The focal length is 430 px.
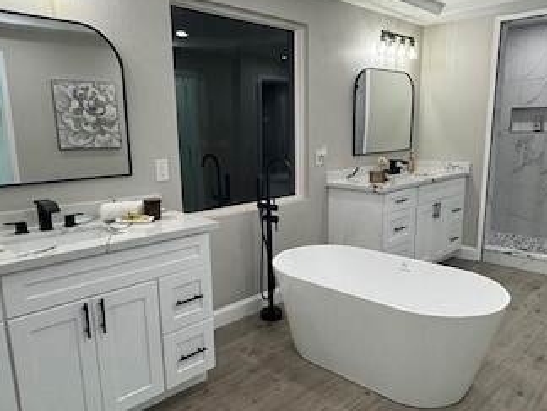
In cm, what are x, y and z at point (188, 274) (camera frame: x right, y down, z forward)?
(-42, 35, 215)

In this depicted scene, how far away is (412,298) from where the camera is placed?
270 centimetres

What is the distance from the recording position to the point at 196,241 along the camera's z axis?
2.18 meters

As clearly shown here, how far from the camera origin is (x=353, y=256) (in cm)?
297

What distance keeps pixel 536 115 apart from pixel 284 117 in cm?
260

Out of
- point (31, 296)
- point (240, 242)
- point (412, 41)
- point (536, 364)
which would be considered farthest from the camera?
point (412, 41)

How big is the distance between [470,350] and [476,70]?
3088mm

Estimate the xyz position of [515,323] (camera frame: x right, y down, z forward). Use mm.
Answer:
(1750, 858, 3017)

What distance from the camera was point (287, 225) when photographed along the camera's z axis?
3447 millimetres

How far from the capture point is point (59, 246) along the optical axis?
5.95ft

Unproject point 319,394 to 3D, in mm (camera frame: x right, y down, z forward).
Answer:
(255, 1022, 2265)

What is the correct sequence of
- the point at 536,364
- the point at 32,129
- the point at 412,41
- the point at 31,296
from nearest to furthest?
the point at 31,296
the point at 32,129
the point at 536,364
the point at 412,41

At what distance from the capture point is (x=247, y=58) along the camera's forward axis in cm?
385

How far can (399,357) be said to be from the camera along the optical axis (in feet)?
6.94

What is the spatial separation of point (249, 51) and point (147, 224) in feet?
7.22

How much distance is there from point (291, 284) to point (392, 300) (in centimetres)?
77

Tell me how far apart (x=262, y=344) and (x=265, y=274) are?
2.10 ft

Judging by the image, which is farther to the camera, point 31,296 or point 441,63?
point 441,63

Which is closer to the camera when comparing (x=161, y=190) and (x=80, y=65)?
(x=80, y=65)

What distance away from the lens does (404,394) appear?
7.07ft

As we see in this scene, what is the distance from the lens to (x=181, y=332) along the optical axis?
7.06 feet

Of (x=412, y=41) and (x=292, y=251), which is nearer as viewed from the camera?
(x=292, y=251)

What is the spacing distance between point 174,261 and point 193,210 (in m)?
0.96
